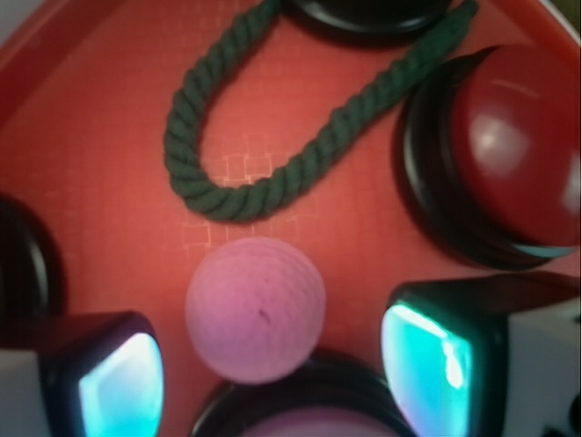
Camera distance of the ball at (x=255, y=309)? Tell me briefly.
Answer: The depth is 7.6 cm.
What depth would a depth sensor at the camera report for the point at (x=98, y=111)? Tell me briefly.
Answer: 11.9 cm from the camera.
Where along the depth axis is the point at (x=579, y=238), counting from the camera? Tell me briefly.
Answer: Somewhere near 8.7 cm.
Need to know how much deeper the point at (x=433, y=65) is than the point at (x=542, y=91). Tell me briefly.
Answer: Something like 2.5 cm.
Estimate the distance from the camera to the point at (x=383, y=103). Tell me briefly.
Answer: 11.2 cm from the camera.
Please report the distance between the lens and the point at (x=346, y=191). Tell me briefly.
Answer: About 11.7 cm from the camera.
